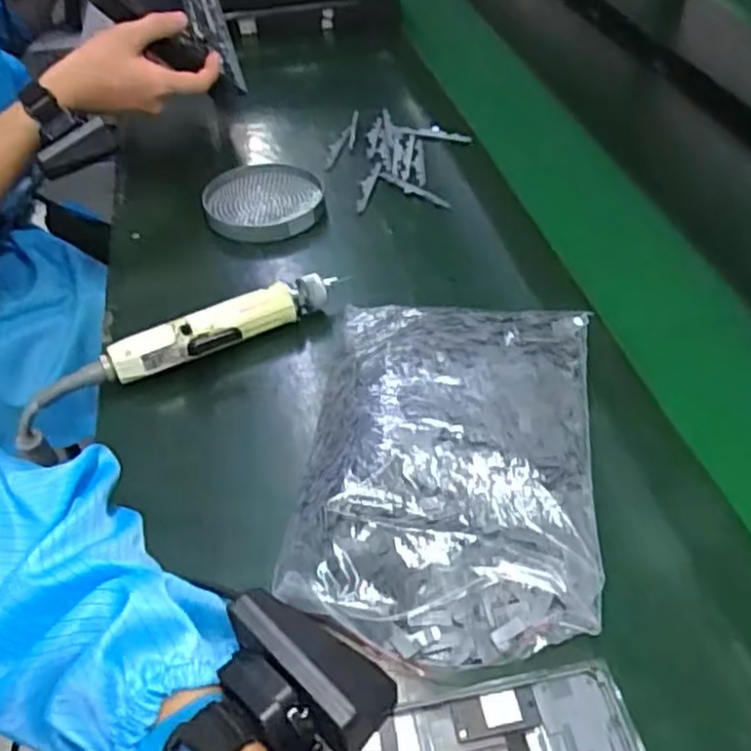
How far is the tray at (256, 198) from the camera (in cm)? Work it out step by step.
Endpoints: (203, 209), (324, 197)
Physical size ≈ 12.0 cm
Size in pixels = sqrt((324 - 203)^2 + (209 - 197)^2) = 122 px
Focal length ≈ 740 px
Distance from the camera = focal length * physical size / size in pixels = 740 * 12.0 / 122 = 72.8 cm
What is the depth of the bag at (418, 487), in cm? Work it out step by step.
Endpoints: (438, 307), (438, 673)
Physical size ≈ 24.0 cm
Size in pixels = 673 - 307 = 366 px
Distance from the camera = focal length * physical size / size in pixels = 740 * 24.0 / 366 = 48.5 cm
